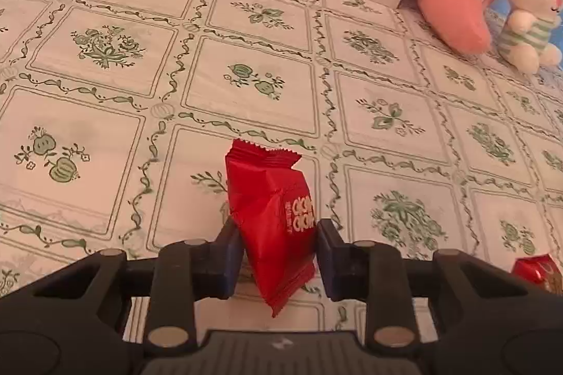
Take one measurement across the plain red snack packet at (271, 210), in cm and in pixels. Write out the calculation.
Physical size ≈ 5.9 cm
Opposite edges: (255, 144), (293, 293)
Size in the image = √((293 − 255)² + (293 − 144)²) = 154 px
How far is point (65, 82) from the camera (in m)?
0.204
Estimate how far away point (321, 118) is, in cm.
25.2
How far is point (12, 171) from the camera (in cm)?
15.9
